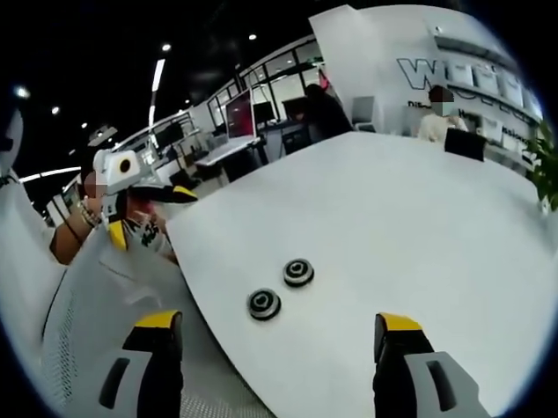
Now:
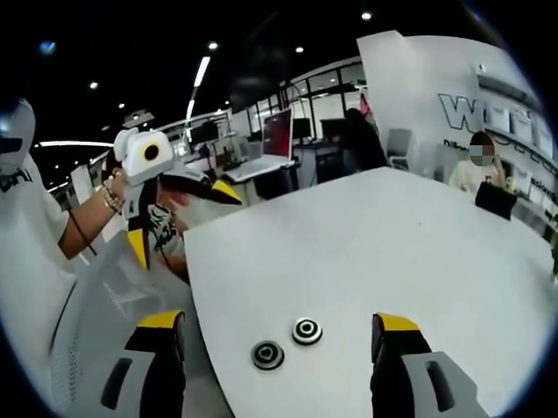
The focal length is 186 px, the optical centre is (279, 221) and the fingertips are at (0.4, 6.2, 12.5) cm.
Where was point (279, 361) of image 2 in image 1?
[275, 307]
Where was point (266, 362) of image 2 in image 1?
[262, 310]
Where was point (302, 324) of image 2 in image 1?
[292, 265]
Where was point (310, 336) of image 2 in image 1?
[301, 275]
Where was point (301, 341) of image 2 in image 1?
[293, 283]
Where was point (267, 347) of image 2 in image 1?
[262, 294]
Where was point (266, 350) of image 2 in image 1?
[261, 298]
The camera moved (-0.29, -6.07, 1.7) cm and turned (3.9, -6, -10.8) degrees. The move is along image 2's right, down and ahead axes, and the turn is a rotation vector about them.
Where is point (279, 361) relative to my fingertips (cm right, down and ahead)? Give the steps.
In image 1: (275, 307)
Lens distortion: too large to triangulate
Estimated depth ~ 19.0 cm
Right of the camera ~ 0.0 cm
Down from the camera ~ 17.9 cm
Offset = (right, down, depth) - fingertips = (0.0, 17.9, 19.0) - (0.4, 6.2, 12.5) = (-0.4, 11.7, 6.5) cm
Would the fingertips close on that exact spot? no
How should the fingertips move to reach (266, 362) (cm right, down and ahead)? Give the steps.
In image 1: (262, 310)
Lens distortion: too large to triangulate
Estimated depth ~ 18.8 cm
Right of the camera ~ -1.6 cm
Down from the camera ~ 17.9 cm
Offset = (right, down, depth) - fingertips = (-1.6, 17.9, 18.8) - (0.4, 6.2, 12.5) = (-2.0, 11.7, 6.3) cm
Would the fingertips close on that exact spot? no
